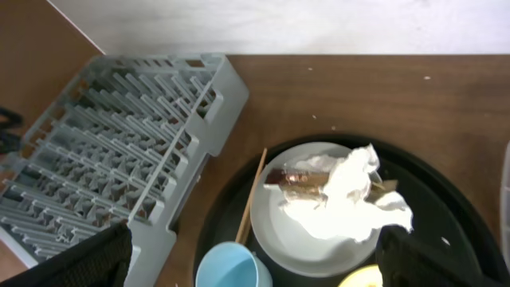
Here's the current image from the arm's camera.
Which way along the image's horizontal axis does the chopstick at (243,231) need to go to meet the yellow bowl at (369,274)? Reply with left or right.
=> Right.
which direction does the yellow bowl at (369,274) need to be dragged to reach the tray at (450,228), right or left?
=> Right.
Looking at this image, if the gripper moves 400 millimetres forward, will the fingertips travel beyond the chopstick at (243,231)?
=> Yes.
